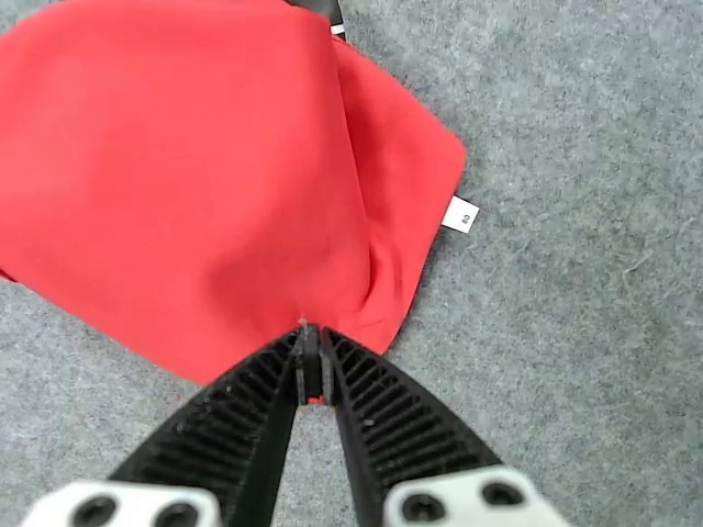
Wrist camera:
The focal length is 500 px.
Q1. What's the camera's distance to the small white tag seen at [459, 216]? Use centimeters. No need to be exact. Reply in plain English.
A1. Seen from the camera, the small white tag seen at [459, 216] lies at a depth of 25 cm.

